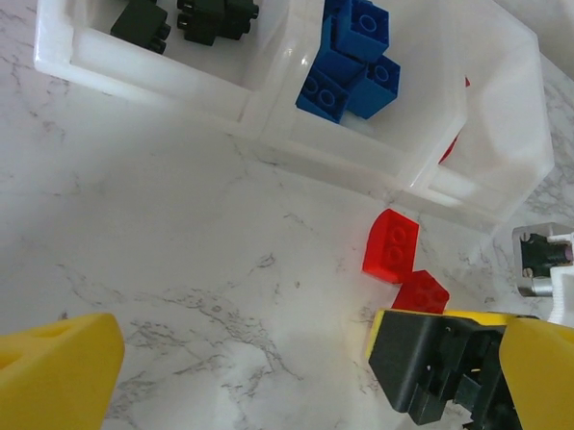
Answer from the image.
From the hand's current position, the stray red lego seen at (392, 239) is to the right.
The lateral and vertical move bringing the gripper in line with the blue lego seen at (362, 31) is 33 millimeters to the right and 57 millimeters up.
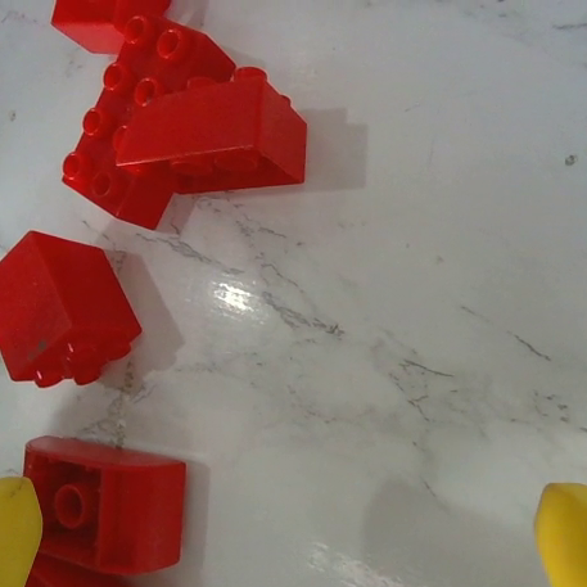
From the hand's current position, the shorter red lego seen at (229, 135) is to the left.
